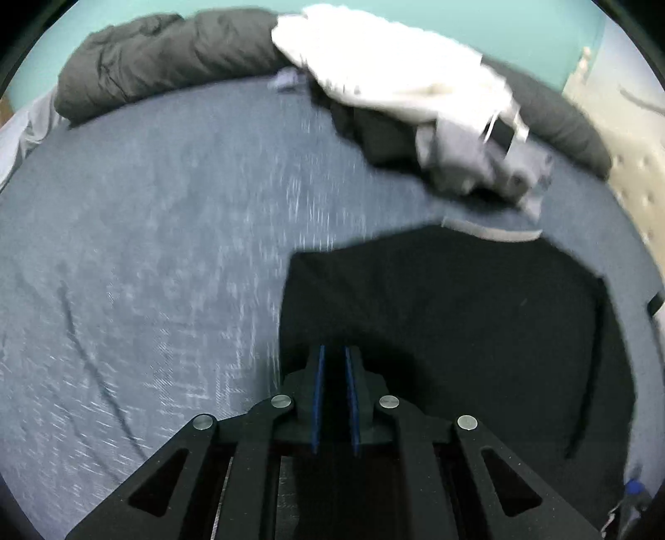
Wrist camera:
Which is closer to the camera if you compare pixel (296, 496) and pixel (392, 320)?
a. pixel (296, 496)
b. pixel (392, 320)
a
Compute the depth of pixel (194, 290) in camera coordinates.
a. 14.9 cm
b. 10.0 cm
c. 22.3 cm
a
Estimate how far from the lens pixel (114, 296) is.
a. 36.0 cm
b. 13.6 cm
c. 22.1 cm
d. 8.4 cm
b
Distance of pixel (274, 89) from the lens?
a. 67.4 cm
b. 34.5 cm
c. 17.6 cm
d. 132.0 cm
b
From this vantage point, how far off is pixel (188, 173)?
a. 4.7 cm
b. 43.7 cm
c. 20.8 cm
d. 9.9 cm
c
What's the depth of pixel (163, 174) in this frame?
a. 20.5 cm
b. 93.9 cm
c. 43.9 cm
a
